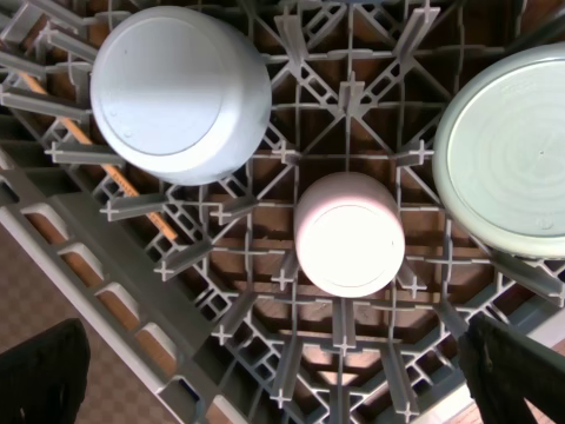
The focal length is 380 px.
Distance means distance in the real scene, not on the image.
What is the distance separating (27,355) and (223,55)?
0.186m

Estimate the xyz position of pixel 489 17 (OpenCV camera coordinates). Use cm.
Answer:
(14.5, -13.7, 27.2)

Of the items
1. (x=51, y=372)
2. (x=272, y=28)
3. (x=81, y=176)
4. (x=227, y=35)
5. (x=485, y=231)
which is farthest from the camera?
(x=81, y=176)

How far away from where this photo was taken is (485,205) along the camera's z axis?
195 millimetres

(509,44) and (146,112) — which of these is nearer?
(146,112)

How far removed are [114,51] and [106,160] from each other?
9.0 cm

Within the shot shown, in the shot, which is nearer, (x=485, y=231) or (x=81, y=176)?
(x=485, y=231)

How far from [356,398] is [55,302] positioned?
0.287 meters

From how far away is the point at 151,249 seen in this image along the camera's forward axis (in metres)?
0.323

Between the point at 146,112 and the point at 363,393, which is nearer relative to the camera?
the point at 146,112

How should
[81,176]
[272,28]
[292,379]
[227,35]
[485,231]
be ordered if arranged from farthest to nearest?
[81,176] → [272,28] → [292,379] → [227,35] → [485,231]

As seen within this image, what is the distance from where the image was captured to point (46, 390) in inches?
3.19

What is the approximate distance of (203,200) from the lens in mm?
306

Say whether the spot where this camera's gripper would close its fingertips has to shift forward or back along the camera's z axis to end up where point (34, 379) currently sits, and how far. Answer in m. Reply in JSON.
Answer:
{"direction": "back", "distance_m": 0.019}

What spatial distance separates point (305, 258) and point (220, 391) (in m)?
0.137

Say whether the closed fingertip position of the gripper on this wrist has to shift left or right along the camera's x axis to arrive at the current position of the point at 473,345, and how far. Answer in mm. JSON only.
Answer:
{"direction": "right", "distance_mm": 48}

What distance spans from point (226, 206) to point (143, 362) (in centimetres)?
11.2

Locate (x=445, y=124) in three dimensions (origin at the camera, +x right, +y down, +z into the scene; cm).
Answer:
(8.5, -4.6, 20.2)

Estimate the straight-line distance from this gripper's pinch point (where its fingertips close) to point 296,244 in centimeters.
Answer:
11.9

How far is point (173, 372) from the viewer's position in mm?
254

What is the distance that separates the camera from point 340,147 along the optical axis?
0.294 meters

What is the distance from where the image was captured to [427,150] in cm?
20.8

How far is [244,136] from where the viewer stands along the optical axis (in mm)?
238

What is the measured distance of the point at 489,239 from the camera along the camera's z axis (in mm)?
198

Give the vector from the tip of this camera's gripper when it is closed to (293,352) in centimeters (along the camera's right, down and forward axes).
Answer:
(1.2, 7.2, 19.4)

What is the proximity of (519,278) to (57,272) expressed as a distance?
0.294m

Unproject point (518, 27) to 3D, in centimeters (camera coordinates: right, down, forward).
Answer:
(16.0, -12.5, 26.3)
